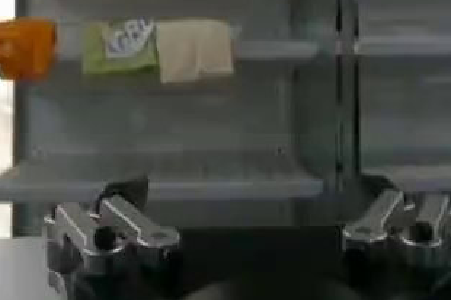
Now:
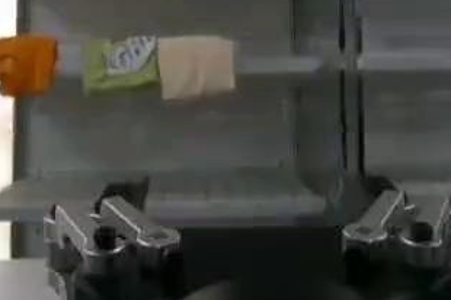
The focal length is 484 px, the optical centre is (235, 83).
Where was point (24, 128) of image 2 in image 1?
[23, 111]
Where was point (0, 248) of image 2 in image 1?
[1, 226]
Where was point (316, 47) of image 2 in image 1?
[313, 32]
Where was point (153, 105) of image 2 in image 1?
[152, 88]
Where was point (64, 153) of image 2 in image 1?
[64, 136]
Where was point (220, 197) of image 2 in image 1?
[218, 179]
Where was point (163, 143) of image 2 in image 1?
[162, 126]
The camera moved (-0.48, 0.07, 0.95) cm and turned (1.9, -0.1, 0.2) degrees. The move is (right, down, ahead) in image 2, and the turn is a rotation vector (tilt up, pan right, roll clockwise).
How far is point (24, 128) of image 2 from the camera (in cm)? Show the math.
Same point in image 1: (23, 111)
Lens distortion: small
Without the rotation = (23, 111) rotated by (-1.9, 0.1, -0.2) degrees = (24, 128)
Shift in x = 24 - 24 = 0 px, too small to triangulate
Depth by eye: about 154.4 cm
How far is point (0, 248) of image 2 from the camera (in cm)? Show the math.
Same point in image 1: (1, 226)
Lens distortion: small
Without the rotation = (1, 226) rotated by (-1.9, 0.1, -0.2) degrees = (0, 244)
Shift in y = 244 - 248 = -4 px, too small to triangulate
Depth by eye: about 172.5 cm
